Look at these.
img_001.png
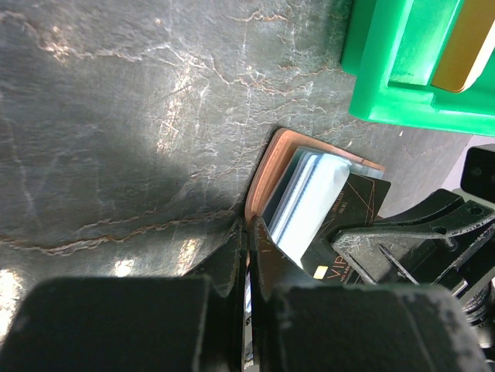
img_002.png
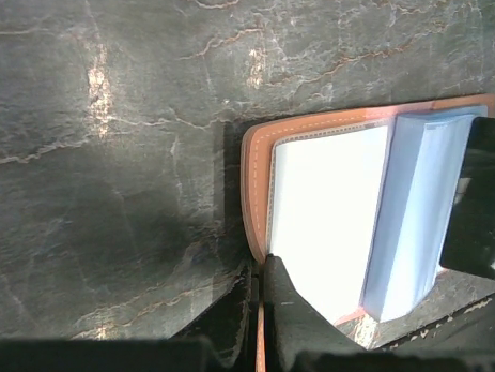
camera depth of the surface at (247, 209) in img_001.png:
14.7 centimeters
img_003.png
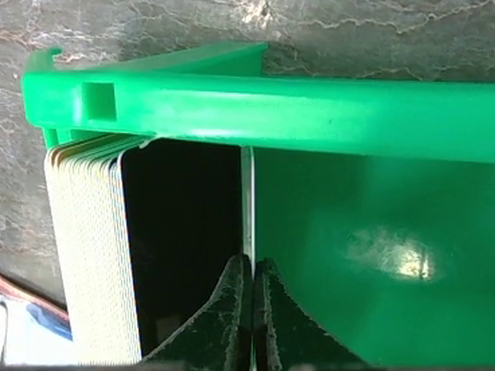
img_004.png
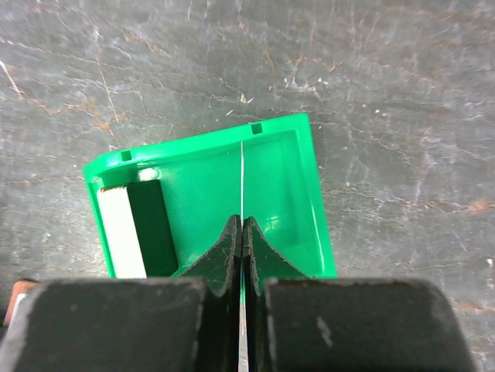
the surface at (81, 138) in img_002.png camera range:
10.6 centimeters
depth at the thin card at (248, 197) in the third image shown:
17.3 centimeters
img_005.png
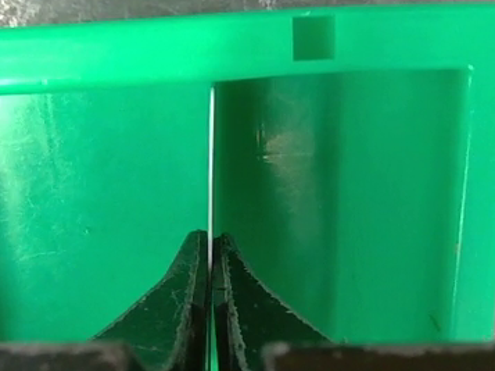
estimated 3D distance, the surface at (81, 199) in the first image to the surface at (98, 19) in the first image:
4.8 centimeters
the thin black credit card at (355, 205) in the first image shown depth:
20.0 centimeters
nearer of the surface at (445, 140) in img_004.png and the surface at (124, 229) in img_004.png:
the surface at (124, 229) in img_004.png
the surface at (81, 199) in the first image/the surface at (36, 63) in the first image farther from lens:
the surface at (81, 199) in the first image
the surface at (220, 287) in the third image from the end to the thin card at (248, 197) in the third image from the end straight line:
5.9 centimeters
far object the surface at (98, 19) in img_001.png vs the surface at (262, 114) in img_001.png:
the surface at (262, 114) in img_001.png
